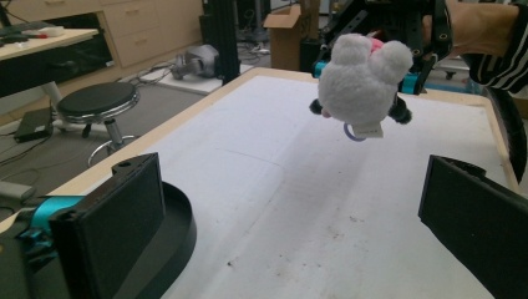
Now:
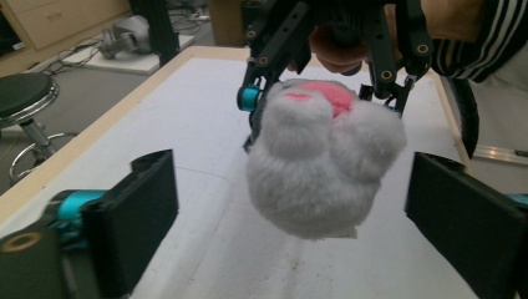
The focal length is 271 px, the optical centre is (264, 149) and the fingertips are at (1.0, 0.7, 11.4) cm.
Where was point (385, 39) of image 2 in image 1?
[418, 31]
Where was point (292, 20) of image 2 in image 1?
[355, 21]
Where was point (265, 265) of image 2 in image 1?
[310, 232]
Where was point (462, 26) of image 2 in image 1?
[496, 42]
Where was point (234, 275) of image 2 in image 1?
[283, 235]
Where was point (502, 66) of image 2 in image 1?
out of view
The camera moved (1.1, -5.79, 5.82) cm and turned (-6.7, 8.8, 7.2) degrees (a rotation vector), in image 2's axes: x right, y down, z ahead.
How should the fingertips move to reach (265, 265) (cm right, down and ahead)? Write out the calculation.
Match in image 1: (310, 232)
Lens distortion: small
Corrected for the turn = (310, 232) rotated by (6.7, -8.8, -7.2) degrees = (275, 194)
Parallax in y = 194 - 265 = -71 px
Pixels from centre = 194 - 149 = 45 px
Depth = (focal length · move down - pixels from centre · move ahead) / parallax = (271 · (-5.79) - 45 · 5.82) / (-71) = (-1569.09 - 261.9) / (-71) = -1830.99 / (-71) = 25.8 cm
Right of the camera = (x - centre x) · depth / focal length = (265 - 264) · 25.8 / 271 = 0.1 cm
Down from the camera = (y - centre y) · depth / focal length = (265 - 149) · 25.8 / 271 = 11.0 cm
Offset = (right, down, depth) - fingertips = (0.1, 11.0, 25.8) - (1.0, 0.7, 11.4) = (-0.9, 10.3, 14.4) cm
Is that point where the fingertips would close? no
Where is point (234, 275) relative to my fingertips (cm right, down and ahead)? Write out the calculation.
Match in image 1: (283, 235)
Lens distortion: small
Corrected for the turn = (283, 235) rotated by (6.7, -8.8, -7.2) degrees = (250, 201)
Parallax in y = 201 - 275 = -74 px
Pixels from centre = 201 - 149 = 52 px
Depth = (focal length · move down - pixels from centre · move ahead) / parallax = (271 · (-5.79) - 52 · 5.82) / (-74) = (-1569.09 - 302.64) / (-74) = -1871.73 / (-74) = 25.3 cm
Right of the camera = (x - centre x) · depth / focal length = (234 - 264) · 25.3 / 271 = -2.8 cm
Down from the camera = (y - centre y) · depth / focal length = (275 - 149) · 25.3 / 271 = 11.8 cm
Offset = (right, down, depth) - fingertips = (-2.8, 11.8, 25.3) - (1.0, 0.7, 11.4) = (-3.8, 11.1, 13.9) cm
Is that point where the fingertips would close? no
